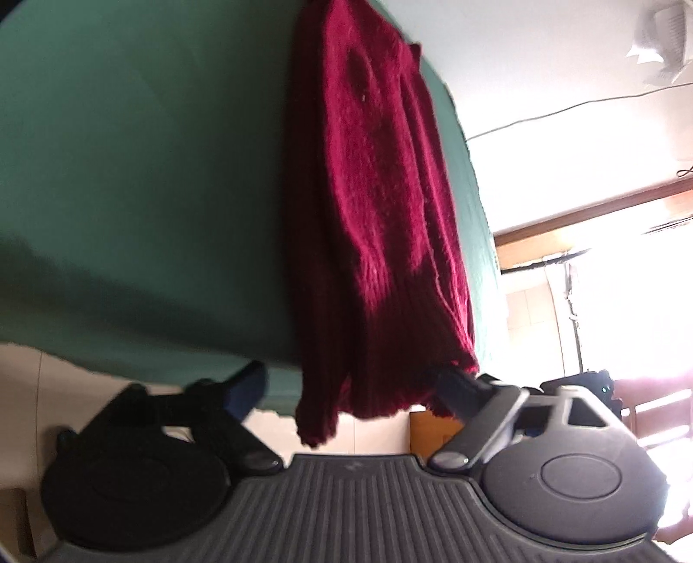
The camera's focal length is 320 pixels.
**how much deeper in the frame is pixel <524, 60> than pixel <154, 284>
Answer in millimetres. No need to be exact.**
542 millimeters.

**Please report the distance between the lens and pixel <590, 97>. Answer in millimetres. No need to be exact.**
684 millimeters.

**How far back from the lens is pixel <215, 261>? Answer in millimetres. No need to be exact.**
112 millimeters.

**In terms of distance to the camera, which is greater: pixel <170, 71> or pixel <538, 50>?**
Pixel <538, 50>.

